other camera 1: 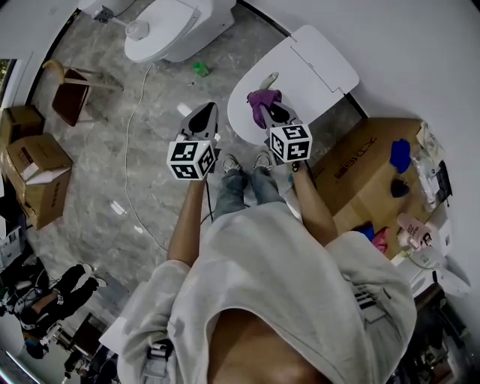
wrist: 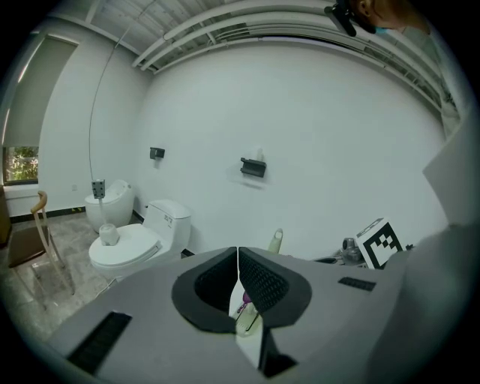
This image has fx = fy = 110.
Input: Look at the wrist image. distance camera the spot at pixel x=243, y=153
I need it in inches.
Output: approx. 32.5 inches
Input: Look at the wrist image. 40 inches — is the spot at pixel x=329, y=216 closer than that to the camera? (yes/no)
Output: yes
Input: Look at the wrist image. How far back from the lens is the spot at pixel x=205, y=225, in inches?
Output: approx. 39.4 inches
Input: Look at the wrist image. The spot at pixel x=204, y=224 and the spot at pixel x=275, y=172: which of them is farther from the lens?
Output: the spot at pixel x=204, y=224
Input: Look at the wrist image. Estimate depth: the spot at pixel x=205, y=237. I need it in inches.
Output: approx. 40.0 inches
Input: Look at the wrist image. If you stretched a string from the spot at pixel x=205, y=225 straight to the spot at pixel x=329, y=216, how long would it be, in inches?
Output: approx. 39.6 inches
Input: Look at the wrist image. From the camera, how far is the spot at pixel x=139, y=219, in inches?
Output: approx. 57.2 inches
